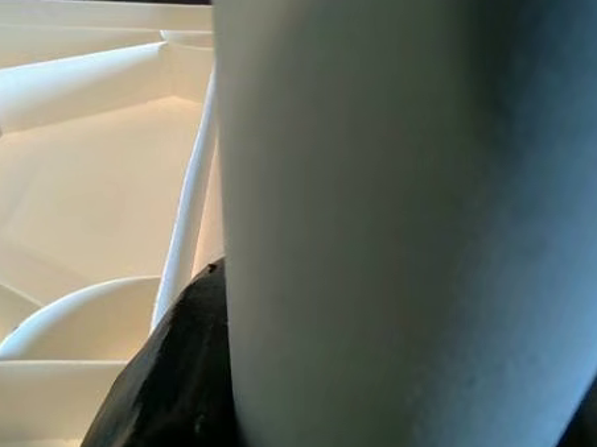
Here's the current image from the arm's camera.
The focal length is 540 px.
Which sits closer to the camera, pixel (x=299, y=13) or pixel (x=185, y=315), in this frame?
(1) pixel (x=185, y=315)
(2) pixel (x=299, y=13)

(2) pixel (x=299, y=13)

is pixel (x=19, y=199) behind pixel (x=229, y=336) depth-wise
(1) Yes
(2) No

(1) Yes

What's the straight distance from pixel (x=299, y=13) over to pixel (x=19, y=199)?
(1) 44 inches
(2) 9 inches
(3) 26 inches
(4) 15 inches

(2) 9 inches

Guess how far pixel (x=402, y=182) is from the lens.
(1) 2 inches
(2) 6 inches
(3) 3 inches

(1) 2 inches

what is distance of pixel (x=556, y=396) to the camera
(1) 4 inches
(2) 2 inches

(2) 2 inches

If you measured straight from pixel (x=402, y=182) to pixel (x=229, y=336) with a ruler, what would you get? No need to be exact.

1 inch.

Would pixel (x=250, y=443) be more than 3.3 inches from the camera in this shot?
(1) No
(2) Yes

(1) No

